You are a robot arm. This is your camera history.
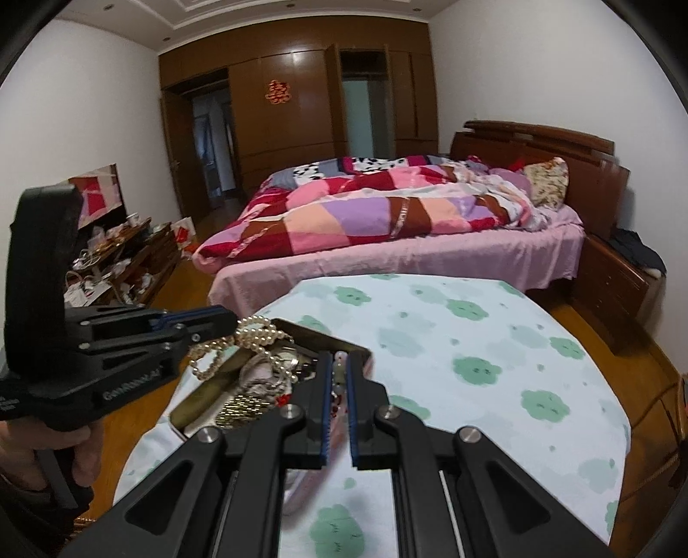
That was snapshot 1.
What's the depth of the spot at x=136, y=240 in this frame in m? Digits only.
1.58

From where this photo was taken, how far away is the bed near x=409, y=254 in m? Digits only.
0.96

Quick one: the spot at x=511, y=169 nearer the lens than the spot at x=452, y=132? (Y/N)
Y

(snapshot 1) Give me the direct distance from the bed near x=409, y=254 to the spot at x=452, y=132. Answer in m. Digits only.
2.79

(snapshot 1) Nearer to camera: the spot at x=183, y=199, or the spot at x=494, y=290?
spot at x=494, y=290

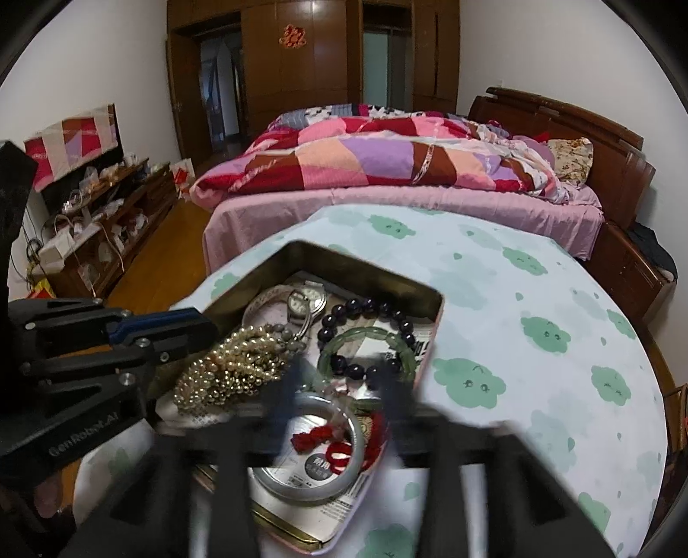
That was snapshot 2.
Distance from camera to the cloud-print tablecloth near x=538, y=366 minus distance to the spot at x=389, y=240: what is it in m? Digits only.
-0.14

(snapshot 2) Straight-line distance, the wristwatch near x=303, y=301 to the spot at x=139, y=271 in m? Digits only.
1.57

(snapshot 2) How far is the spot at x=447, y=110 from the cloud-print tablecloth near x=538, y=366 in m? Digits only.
3.64

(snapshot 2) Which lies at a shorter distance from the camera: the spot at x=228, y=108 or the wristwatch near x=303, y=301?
wristwatch near x=303, y=301

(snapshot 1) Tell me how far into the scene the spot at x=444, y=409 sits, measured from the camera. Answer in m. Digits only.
0.25

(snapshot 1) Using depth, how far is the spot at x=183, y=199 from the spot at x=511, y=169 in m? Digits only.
3.61

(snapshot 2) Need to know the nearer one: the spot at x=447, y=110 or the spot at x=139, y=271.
spot at x=139, y=271

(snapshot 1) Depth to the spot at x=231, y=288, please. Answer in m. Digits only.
0.90

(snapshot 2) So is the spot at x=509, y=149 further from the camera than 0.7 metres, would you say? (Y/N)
Y

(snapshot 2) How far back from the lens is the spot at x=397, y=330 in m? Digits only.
0.22

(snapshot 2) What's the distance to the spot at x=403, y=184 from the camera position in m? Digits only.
0.85

